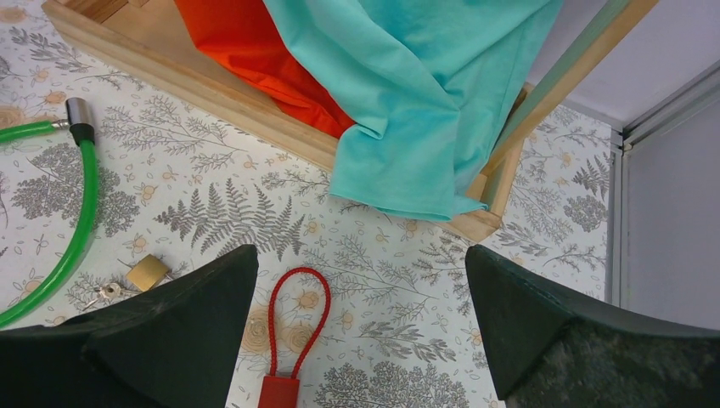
Q1. What depth does the camera see point [398, 299] at?
A) 0.401 meters
B) 0.683 meters
A1. A) 0.401 meters

Q2. Am I right that point [299, 55] is closer to the camera than point [552, 373], or not?
A) Yes
B) No
A2. B) No

Q3. What distance separates point [445, 61] from the camera?
A) 0.134 meters
B) 0.077 meters
C) 0.233 meters
D) 0.405 meters
A3. D) 0.405 meters

Q4. Is the camera more than 0.5 meters away from the padlock at [149, 272]?
A) No
B) Yes
A4. A) No

Q5. Tell me if point [514, 259] is farther away than point [94, 293].
A) Yes
B) No
A5. A) Yes

Q6. Check: point [201, 47] nearer than 0.2 meters to camera?
A) No
B) Yes
A6. A) No

